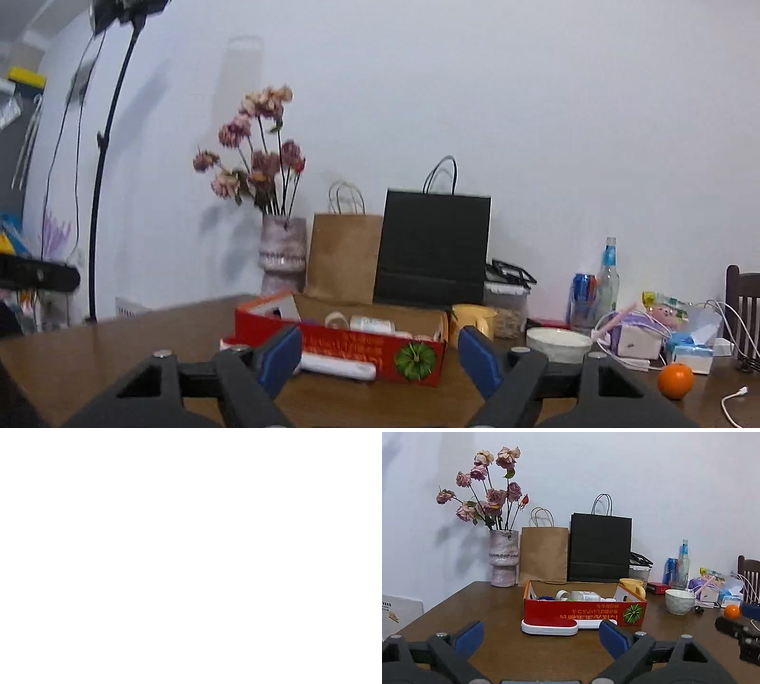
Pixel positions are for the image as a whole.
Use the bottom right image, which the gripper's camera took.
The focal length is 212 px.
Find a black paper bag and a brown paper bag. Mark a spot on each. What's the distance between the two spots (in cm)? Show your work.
Black paper bag: at (600, 548), depth ≈ 83.7 cm
Brown paper bag: at (544, 555), depth ≈ 90.0 cm
Difference across the image ≈ 22.8 cm
Depth difference = 90.0 - 83.7 = 6.3 cm
Total distance = √(difference across the image² + depth difference²) = √(22.8² + 6.3²) = 23.7 cm
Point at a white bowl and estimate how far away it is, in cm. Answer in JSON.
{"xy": [679, 601], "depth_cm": 57.9}
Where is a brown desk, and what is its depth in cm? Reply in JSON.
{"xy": [498, 608], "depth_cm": 62.6}
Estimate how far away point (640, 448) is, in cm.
84.5
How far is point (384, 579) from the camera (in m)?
1.05
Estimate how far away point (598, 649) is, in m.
0.41
